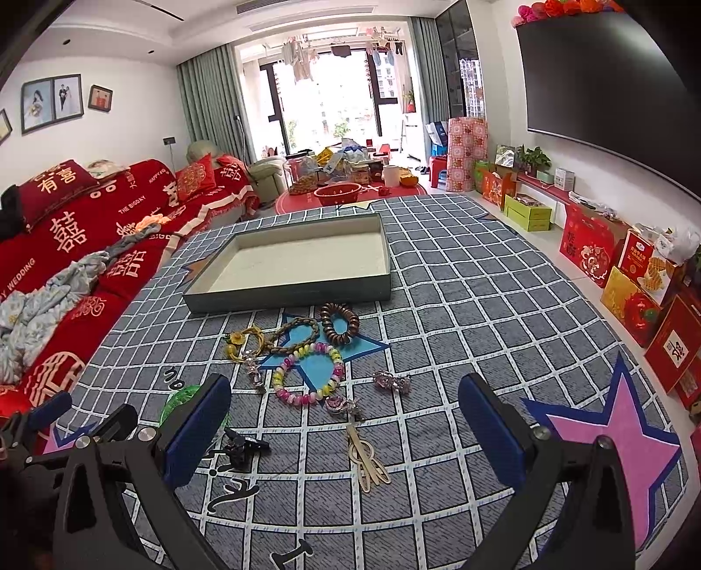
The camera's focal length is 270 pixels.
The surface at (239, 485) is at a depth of 16 centimeters.
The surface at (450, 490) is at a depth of 14 centimeters.
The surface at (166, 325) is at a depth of 34 centimeters.
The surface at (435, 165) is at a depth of 247 centimeters.
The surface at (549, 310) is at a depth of 25 centimeters.
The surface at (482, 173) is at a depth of 208 centimeters.
